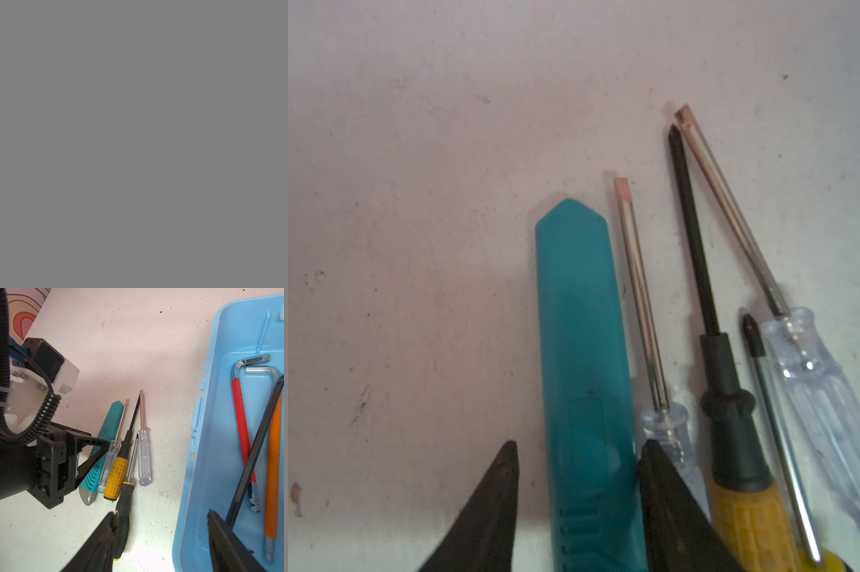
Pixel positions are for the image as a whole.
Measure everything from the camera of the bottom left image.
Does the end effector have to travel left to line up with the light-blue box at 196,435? Nope
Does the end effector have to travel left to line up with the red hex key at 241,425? Nope
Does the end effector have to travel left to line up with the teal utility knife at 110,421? Yep
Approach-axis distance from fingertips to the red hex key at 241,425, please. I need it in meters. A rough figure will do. Approximately 0.11 meters
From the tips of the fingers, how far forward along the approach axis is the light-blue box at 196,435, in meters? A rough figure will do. Approximately 0.07 meters
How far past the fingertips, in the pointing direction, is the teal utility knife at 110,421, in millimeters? Approximately 182 millimeters
